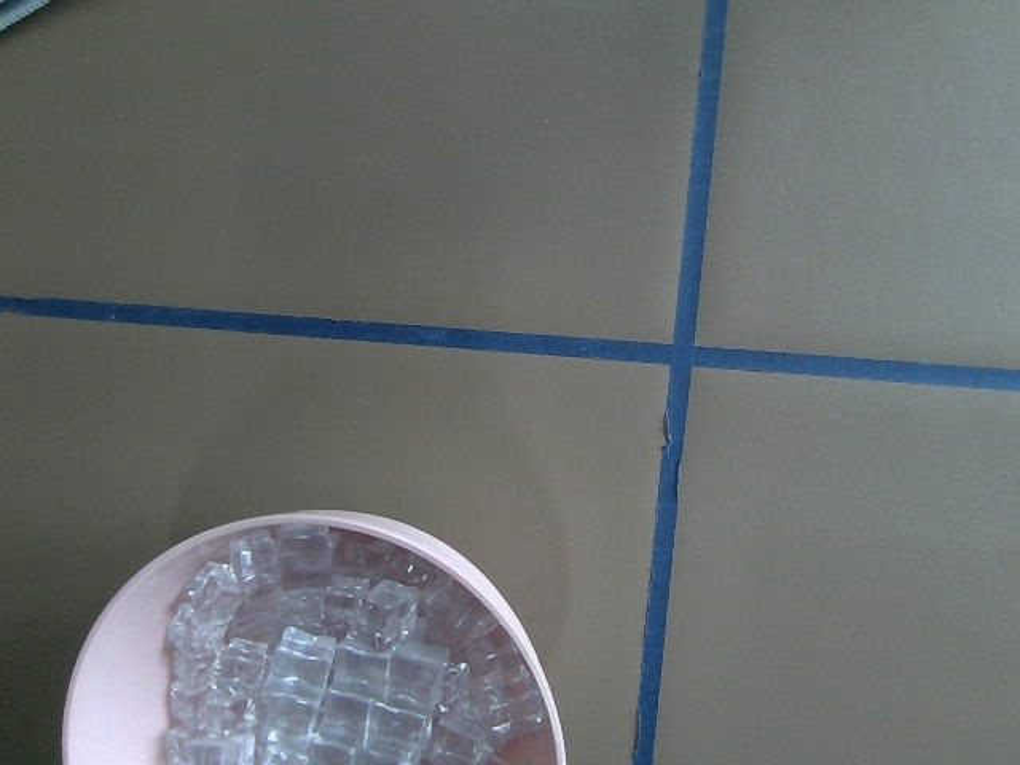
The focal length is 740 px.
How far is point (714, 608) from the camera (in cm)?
36.7
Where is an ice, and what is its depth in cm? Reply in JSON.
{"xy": [306, 545], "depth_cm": 32.4}
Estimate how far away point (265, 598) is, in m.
0.329
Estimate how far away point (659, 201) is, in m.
0.353
